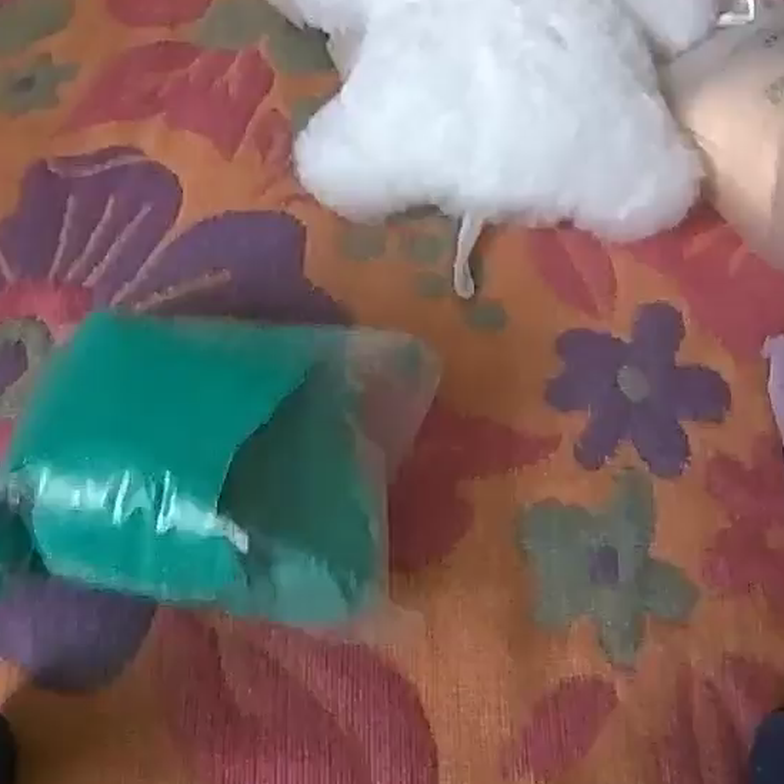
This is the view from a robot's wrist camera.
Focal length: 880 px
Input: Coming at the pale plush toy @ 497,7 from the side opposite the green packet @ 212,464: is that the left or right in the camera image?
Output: right
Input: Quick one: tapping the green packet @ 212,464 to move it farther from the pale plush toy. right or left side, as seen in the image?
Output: right
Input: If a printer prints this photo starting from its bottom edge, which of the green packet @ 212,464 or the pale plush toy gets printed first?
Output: the green packet
